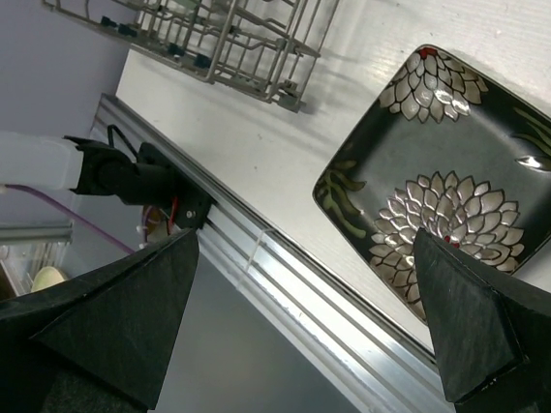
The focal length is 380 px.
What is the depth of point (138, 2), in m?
0.656
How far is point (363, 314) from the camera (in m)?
0.393
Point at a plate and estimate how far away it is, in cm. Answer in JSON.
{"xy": [450, 157], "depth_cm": 34.3}
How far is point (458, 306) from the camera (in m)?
0.101
